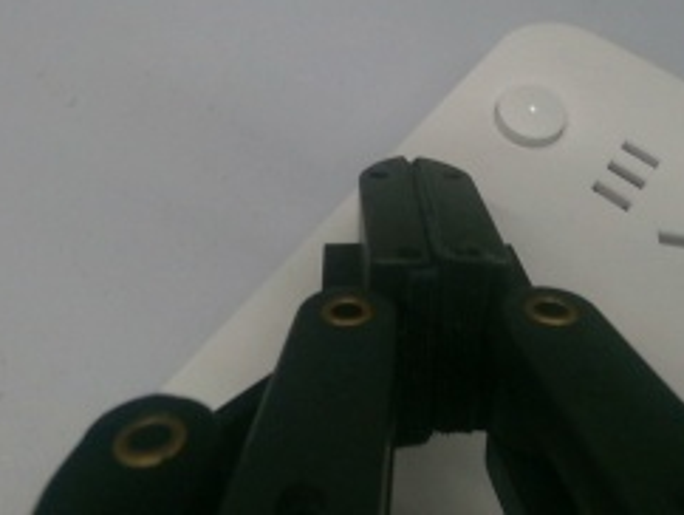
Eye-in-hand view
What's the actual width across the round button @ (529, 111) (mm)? 14 millimeters.
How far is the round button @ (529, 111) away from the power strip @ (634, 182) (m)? 0.024 meters.
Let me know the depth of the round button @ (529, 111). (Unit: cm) 12.5 centimeters.
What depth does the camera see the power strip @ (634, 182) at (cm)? 11.9 centimeters.
